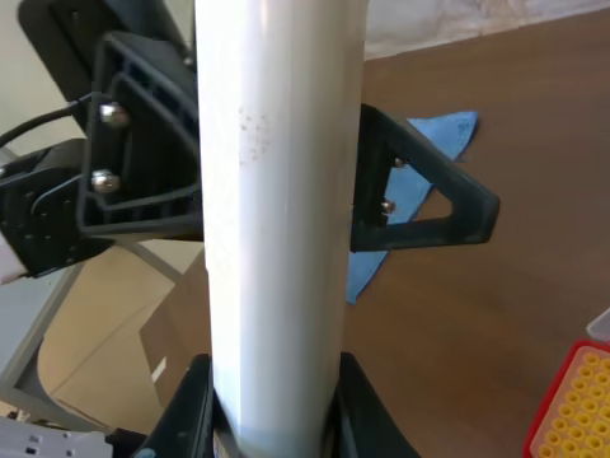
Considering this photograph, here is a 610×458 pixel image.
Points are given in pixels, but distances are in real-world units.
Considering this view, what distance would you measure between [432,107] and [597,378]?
49.4cm

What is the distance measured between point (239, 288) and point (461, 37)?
803mm

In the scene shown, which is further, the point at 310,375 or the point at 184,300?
the point at 184,300

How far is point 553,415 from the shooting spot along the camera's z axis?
0.267m

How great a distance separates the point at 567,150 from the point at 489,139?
10.2cm

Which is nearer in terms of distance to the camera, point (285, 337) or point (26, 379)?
point (285, 337)

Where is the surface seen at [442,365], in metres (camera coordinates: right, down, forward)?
(0.128, 0.128, 0.399)

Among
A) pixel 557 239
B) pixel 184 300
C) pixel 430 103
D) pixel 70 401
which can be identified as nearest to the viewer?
pixel 557 239

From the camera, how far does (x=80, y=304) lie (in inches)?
49.05

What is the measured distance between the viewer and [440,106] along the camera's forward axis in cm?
65.7

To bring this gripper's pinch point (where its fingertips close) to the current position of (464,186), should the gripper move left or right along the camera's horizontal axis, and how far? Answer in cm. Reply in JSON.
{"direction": "right", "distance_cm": 6.1}

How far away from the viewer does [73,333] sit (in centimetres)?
121.3

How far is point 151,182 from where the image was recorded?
147 millimetres

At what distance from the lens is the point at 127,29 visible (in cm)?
19.9

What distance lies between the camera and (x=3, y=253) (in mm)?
231

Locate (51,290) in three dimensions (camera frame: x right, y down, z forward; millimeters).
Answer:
(-835, 203, 1303)

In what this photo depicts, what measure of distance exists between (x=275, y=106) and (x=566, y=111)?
21.08 inches

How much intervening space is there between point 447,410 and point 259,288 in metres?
0.366

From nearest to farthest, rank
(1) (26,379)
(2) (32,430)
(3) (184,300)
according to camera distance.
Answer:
1. (2) (32,430)
2. (3) (184,300)
3. (1) (26,379)

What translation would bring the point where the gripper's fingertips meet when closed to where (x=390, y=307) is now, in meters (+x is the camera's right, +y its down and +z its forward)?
(0.104, 0.058, 0.383)

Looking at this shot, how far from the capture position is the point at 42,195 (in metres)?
0.222

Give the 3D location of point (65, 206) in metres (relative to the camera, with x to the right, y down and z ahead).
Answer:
(-0.136, -0.013, 0.226)

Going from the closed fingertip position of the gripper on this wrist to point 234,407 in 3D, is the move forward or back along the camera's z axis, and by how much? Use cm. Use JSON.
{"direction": "back", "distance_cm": 2.7}

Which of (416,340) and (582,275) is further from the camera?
(416,340)

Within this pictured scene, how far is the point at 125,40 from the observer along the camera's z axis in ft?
0.473

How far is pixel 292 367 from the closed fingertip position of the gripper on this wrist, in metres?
0.034

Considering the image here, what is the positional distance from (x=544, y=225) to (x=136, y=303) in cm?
111.4
